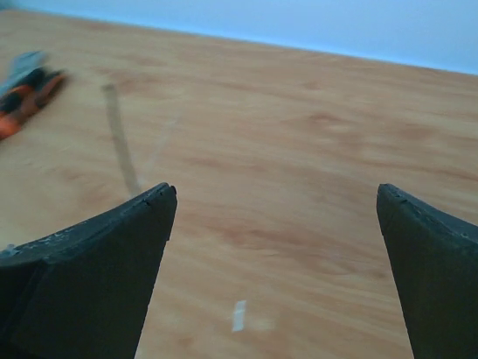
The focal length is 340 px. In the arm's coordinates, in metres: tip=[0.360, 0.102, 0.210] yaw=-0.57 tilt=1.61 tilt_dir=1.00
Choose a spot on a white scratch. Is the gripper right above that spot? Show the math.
White scratch: at (239, 306)
Where the gripper would land: (281, 322)
Offset right in the picture ≈ -0.038 m
Offset up in the picture ≈ 0.013 m
Picture right, in the arm's axes = (cos(yaw), sin(yaw)) = (cos(-0.57), sin(-0.57)) = (0.842, -0.540)
Picture up, in the arm's axes = (-sin(yaw), cos(yaw)) = (0.540, 0.842)
Move = offset right × picture right + offset up × picture up = -0.038 × (0.842, -0.540) + 0.013 × (0.540, 0.842) = (-0.025, 0.031) m
Target = tip + move = (0.360, 0.102) + (-0.025, 0.031) = (0.335, 0.133) m
Distance to move = √((-0.025)² + 0.031²) = 0.040 m
Lined up (within 0.02 m)? 0.040 ≥ 0.02, so no
